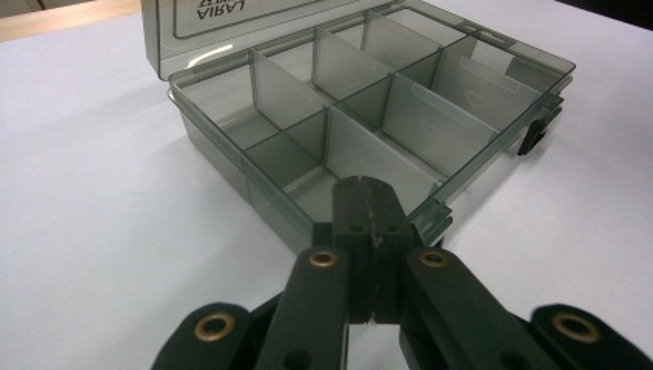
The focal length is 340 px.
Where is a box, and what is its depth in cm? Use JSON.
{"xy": [330, 90], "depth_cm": 22.3}
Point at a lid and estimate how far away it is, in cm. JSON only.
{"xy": [191, 39], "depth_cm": 15.1}
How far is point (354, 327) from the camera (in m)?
0.132
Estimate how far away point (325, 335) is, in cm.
5.1
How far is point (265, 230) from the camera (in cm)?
15.8
